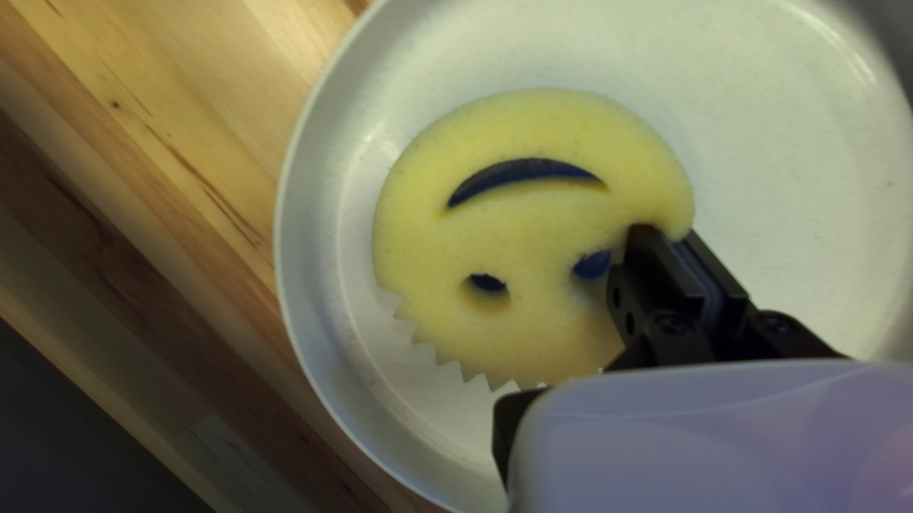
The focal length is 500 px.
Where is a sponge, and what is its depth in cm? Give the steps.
Pixel: (514, 228)
Edges: (449, 360), (598, 95)
Size in the image = √((598 − 449)² + (360 − 95)²) = 304 px
Physical size ≈ 10.0 cm
Distance from the camera = focal length × physical size ÷ size in the image = 500 × 10.0 ÷ 304 = 16.4 cm
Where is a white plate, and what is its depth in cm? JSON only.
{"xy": [319, 284], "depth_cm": 20.3}
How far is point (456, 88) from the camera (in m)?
0.179
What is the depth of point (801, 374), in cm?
7.7
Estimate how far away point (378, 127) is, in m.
0.186
